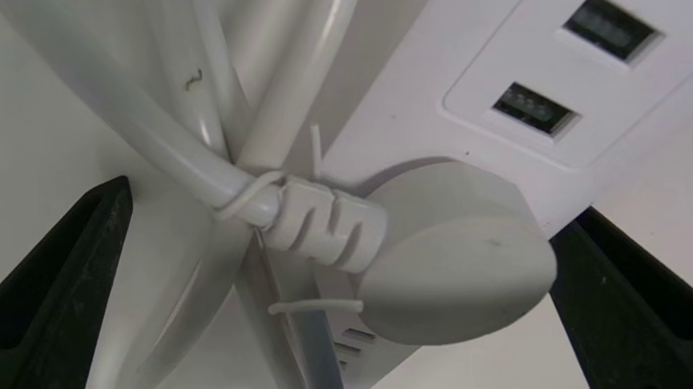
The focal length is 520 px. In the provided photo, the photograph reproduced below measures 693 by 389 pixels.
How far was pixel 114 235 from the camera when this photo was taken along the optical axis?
102 mm

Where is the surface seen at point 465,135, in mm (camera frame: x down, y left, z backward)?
(-9, -18, -81)

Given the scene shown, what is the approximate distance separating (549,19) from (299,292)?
5.3 cm

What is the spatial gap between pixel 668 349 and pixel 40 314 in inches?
3.68

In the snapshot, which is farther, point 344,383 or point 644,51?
point 344,383

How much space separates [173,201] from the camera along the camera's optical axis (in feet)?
0.408

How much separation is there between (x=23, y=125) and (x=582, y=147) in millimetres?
110

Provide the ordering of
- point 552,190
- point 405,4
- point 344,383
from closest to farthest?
point 405,4 < point 552,190 < point 344,383

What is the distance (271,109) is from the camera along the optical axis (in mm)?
74

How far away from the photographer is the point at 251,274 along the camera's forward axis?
8.8 centimetres

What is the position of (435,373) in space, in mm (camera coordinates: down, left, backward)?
(65, -32, -192)

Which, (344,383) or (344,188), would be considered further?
(344,383)

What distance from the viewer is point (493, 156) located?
0.278ft

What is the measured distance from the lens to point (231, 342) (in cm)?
11.4

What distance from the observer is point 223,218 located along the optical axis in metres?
0.073

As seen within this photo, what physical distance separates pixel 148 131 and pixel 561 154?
6.3 cm

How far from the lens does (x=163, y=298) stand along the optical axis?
14.8 centimetres

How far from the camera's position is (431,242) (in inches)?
2.90

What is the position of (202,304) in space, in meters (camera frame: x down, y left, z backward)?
(0.020, 0.026, -0.089)

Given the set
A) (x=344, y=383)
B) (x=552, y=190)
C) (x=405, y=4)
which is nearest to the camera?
(x=405, y=4)

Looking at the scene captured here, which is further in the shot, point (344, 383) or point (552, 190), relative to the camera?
point (344, 383)

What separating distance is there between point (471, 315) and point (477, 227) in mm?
20

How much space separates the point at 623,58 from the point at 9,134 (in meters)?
0.117
